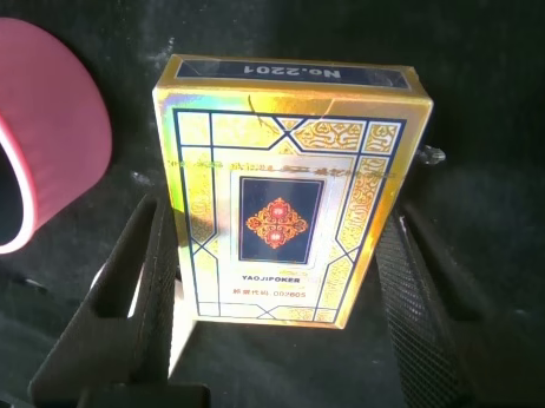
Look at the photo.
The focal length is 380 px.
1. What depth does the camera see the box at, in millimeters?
109 millimeters, roughly.
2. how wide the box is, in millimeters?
roughly 67 millimeters
